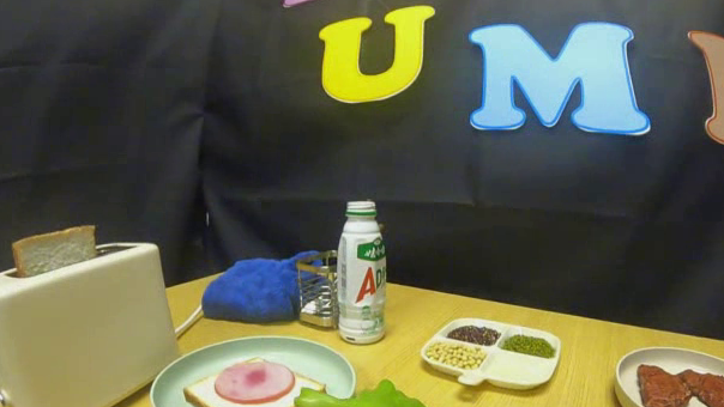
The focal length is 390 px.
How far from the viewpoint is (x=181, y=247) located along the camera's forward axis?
1.164 meters

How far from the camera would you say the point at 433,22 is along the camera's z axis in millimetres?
813

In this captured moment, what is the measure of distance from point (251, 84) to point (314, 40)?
0.243 metres

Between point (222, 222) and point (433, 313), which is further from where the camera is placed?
point (222, 222)

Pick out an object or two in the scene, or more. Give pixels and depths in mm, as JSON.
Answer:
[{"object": "cream toaster", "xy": [74, 340], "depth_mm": 271}, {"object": "blue cloth", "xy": [254, 291], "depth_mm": 566}, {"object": "round pink ham slice", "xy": [254, 382], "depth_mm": 306}, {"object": "small metal rack", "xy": [318, 289], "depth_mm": 561}]

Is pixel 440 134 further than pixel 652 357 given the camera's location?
Yes

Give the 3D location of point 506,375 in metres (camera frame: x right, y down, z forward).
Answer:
(0.157, 0.205, 0.362)

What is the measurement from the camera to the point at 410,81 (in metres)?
0.841

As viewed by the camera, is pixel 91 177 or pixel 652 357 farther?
pixel 91 177

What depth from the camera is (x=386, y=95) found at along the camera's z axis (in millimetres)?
872

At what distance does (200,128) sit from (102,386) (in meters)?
1.067

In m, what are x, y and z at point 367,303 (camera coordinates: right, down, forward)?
(0.006, 0.146, 0.487)

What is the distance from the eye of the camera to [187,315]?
0.583 meters

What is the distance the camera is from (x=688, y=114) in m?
0.530

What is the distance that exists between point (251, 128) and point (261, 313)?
0.717 metres

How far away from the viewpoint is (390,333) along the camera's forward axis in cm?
52.7

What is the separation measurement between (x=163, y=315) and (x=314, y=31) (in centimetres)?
91.7

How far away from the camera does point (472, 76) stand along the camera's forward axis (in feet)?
2.509
